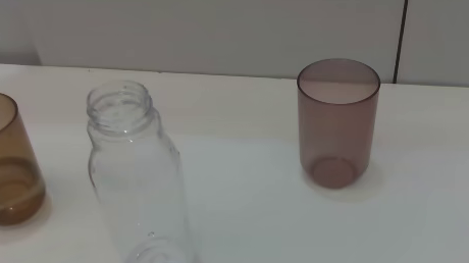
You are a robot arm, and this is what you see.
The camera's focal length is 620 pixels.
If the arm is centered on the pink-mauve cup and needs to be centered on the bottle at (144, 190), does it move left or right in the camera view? Left.
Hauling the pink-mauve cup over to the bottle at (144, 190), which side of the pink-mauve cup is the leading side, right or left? Left.
